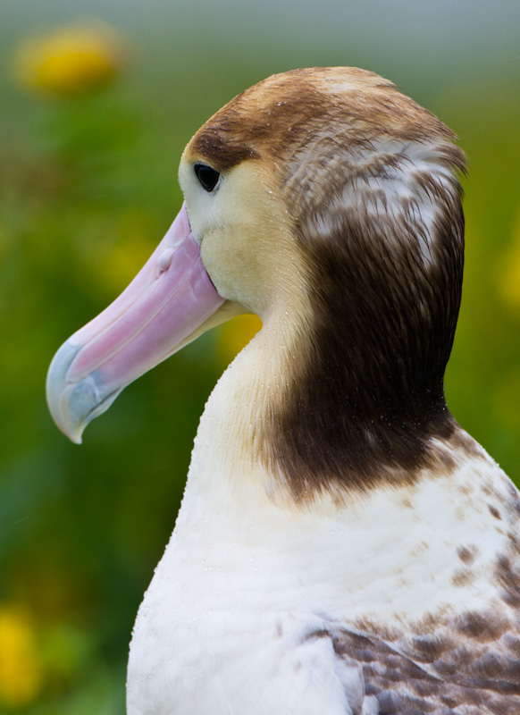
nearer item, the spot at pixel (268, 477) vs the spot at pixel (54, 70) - The spot at pixel (268, 477).
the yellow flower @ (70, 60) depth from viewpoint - 94.5 centimetres.
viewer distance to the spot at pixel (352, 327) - 58.4 centimetres.
